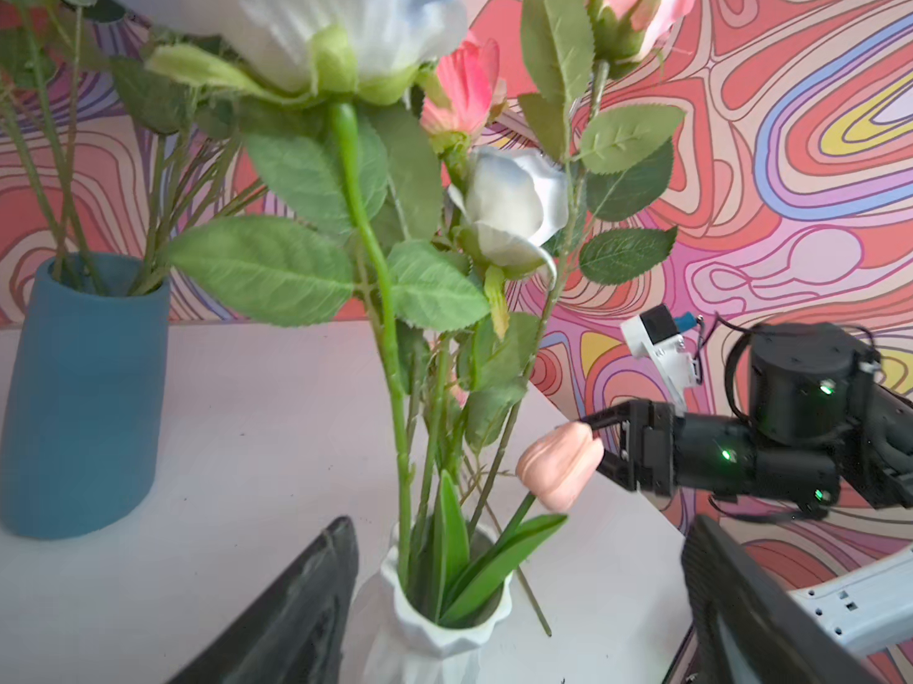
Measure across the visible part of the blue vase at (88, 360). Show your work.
Real size ≈ 22.1 cm
Edge pixels: (67, 537), (101, 254)
Size in the image = sqrt((101 - 67)^2 + (537 - 254)^2) = 285 px
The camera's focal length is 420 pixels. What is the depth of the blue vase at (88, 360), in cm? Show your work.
Depth = focal length * real size / size in the image = 420 * 22.1 / 285 = 32.6 cm
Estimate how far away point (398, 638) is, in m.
0.195
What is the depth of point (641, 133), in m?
0.198
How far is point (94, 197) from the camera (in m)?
0.511
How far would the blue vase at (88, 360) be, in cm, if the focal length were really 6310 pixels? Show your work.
Depth = focal length * real size / size in the image = 6310 * 22.1 / 285 = 489.3 cm
